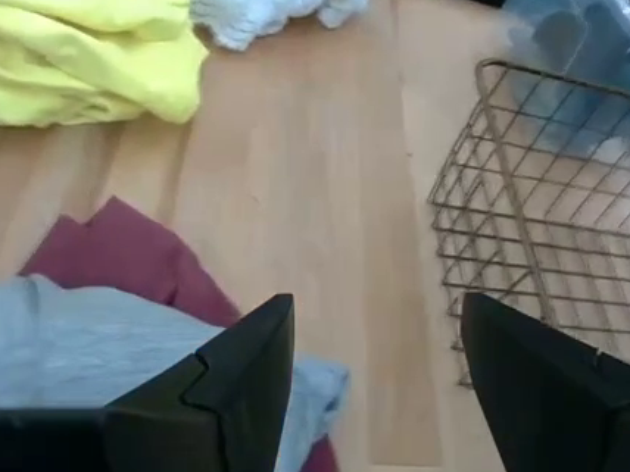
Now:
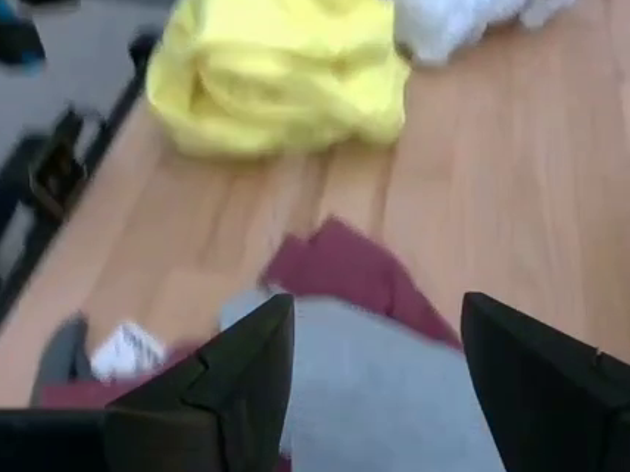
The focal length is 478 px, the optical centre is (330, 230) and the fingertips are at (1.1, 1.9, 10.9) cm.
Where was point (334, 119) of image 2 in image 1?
[118, 94]
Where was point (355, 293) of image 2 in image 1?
[135, 281]
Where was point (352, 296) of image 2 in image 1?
[131, 284]
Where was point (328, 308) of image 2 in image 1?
[102, 296]
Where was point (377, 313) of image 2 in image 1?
[157, 302]
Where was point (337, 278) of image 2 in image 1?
[117, 265]
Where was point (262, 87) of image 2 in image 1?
[26, 48]
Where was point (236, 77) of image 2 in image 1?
out of view
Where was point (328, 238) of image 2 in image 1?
[110, 222]
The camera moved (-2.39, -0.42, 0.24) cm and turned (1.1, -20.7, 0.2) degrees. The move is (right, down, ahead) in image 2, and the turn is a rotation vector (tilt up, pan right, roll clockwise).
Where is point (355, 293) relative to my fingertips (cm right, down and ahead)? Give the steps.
In image 1: (135, 281)
Lens distortion: small
Without the rotation = (135, 281) rotated by (-1.1, 20.7, -0.2) degrees = (318, 287)
Disparity in x = 318 - 355 = -37 px
Pixels from centre = 318 - 330 = -12 px
Depth = (focal length * move right - pixels from centre * move ahead) / disparity = (478 * (-2.39) - (-12) * 0.24) / (-37) = (-1142.42 - (-2.88)) / (-37) = -1139.54 / (-37) = 30.8 cm
Right of the camera = (x - centre x) * depth / focal length = (355 - 330) * 30.8 / 478 = 1.6 cm
Down from the camera = (y - centre y) * depth / focal length = (293 - 230) * 30.8 / 478 = 4.1 cm
From the fingertips = (right, down, depth) - fingertips = (1.6, 4.1, 30.8) - (1.1, 1.9, 10.9) = (0.5, 2.2, 19.9) cm
Is that point where the fingertips would close? no
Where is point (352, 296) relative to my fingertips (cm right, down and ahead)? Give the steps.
In image 1: (131, 284)
Lens distortion: small
Without the rotation = (131, 284) rotated by (-1.1, 20.7, -0.2) degrees = (314, 289)
Disparity in x = 314 - 352 = -38 px
Pixels from centre = 314 - 330 = -16 px
Depth = (focal length * move right - pixels from centre * move ahead) / disparity = (478 * (-2.39) - (-16) * 0.24) / (-38) = (-1142.42 - (-3.84)) / (-38) = -1138.58 / (-38) = 30.0 cm
Right of the camera = (x - centre x) * depth / focal length = (352 - 330) * 30.0 / 478 = 1.4 cm
Down from the camera = (y - centre y) * depth / focal length = (296 - 230) * 30.0 / 478 = 4.1 cm
From the fingertips = (right, down, depth) - fingertips = (1.4, 4.1, 30.0) - (1.1, 1.9, 10.9) = (0.3, 2.2, 19.1) cm
Is that point where the fingertips would close? no
